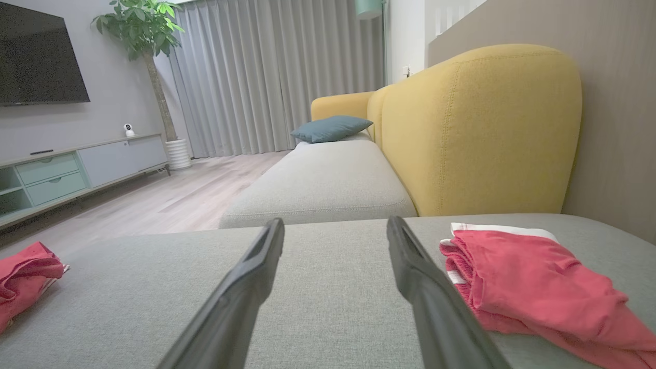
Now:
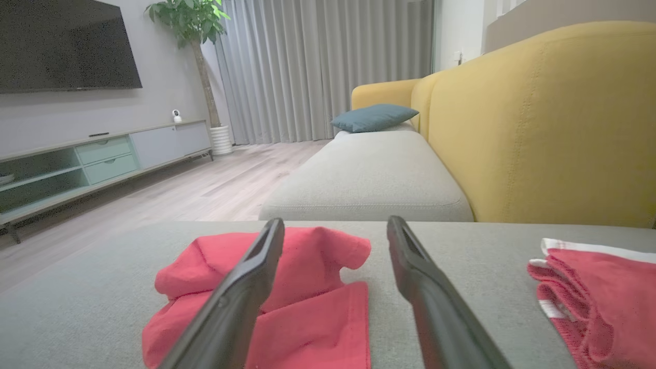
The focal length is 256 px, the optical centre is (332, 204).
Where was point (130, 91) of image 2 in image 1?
[77, 105]
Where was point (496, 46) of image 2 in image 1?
[433, 63]
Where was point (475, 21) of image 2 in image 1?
[418, 39]
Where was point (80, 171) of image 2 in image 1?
[20, 191]
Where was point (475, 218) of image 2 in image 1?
[417, 215]
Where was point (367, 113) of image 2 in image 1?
[326, 124]
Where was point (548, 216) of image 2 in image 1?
[474, 209]
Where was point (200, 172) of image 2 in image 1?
[157, 187]
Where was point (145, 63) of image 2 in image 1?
[92, 76]
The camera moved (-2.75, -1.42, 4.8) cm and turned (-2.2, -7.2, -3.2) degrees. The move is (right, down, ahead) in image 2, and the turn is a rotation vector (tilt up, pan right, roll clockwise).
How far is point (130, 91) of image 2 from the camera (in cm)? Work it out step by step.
In image 1: (77, 105)
Lens distortion: too large to triangulate
Depth by eye ≈ 245.1 cm
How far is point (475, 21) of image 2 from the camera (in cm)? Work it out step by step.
In image 1: (418, 39)
Lens distortion: small
With the camera's turn undone = (418, 39) rotated by (2.2, 7.2, 3.2) degrees = (469, 21)
Disparity in x = 469 - 475 = -6 px, too small to triangulate
Depth by eye ≈ 154.0 cm
